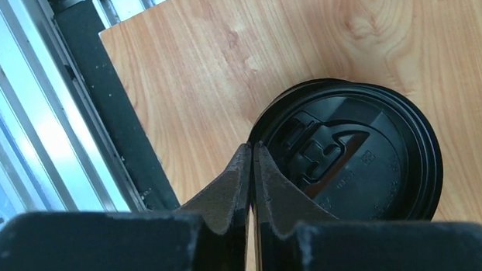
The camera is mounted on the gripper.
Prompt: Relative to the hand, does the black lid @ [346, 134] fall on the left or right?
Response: right

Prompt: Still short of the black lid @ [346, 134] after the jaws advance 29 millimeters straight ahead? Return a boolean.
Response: false

